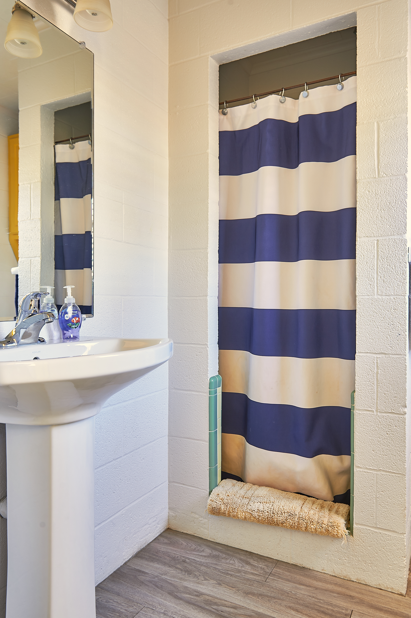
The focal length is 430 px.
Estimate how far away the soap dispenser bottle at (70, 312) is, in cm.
128.2
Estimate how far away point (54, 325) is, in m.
1.329
